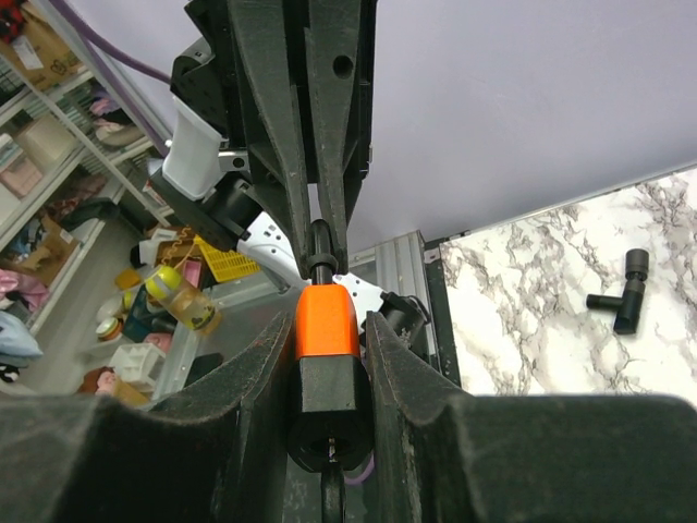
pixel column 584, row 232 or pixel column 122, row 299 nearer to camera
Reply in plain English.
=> In the depth comparison of pixel column 584, row 232 and pixel column 122, row 299, the closer one is pixel column 584, row 232.
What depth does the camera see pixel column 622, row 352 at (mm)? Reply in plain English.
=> From the viewpoint of this photo, pixel column 622, row 352 is 536 mm away.
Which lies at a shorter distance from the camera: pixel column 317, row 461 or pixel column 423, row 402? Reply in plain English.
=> Between pixel column 317, row 461 and pixel column 423, row 402, the one more in the foreground is pixel column 423, row 402.
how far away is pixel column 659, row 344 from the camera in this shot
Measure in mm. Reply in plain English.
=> Pixel column 659, row 344 sits 523 mm from the camera.
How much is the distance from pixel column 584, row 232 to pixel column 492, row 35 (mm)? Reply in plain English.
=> The vector from pixel column 584, row 232 to pixel column 492, row 35 has a length of 333 mm.
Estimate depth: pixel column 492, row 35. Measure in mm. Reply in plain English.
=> Relative to the camera, pixel column 492, row 35 sits at a depth of 590 mm.
